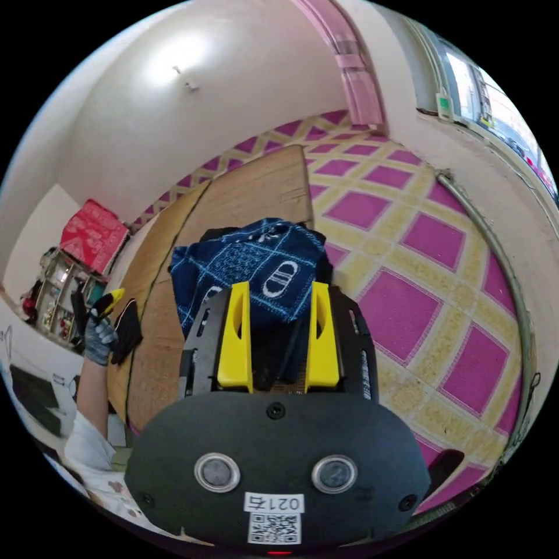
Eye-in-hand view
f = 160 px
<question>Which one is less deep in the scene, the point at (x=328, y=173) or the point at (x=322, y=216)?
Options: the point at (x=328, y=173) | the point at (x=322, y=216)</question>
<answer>the point at (x=322, y=216)</answer>
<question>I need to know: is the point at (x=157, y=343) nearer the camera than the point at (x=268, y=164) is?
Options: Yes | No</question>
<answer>Yes</answer>
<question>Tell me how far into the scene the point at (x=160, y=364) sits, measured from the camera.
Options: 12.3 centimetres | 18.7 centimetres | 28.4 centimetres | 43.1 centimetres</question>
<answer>43.1 centimetres</answer>
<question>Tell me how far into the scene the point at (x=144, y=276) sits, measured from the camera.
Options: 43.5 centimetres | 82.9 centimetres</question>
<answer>82.9 centimetres</answer>
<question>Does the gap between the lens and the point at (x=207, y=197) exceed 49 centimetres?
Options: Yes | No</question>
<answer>Yes</answer>
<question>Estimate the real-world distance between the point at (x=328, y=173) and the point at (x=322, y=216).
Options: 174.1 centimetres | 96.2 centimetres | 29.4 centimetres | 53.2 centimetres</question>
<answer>29.4 centimetres</answer>
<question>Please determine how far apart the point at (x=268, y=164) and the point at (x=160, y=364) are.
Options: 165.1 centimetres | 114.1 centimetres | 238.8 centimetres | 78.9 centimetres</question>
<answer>114.1 centimetres</answer>
